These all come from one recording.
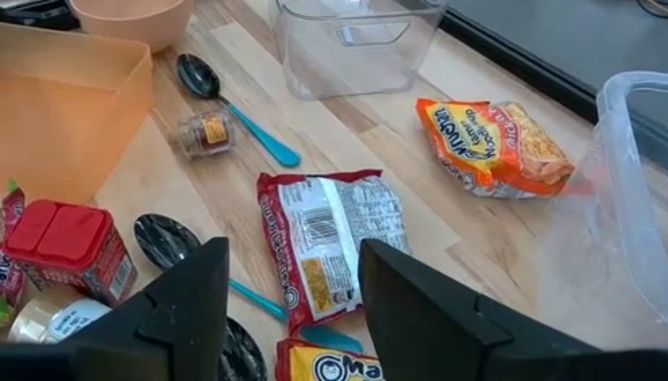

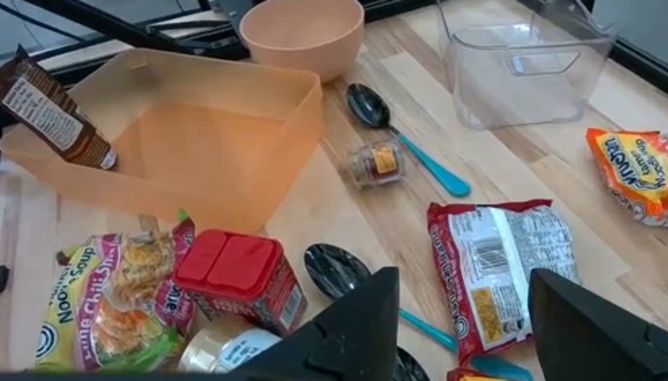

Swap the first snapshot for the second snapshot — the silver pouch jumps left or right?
right

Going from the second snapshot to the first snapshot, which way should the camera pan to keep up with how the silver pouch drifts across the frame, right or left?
left

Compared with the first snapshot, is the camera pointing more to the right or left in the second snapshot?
left

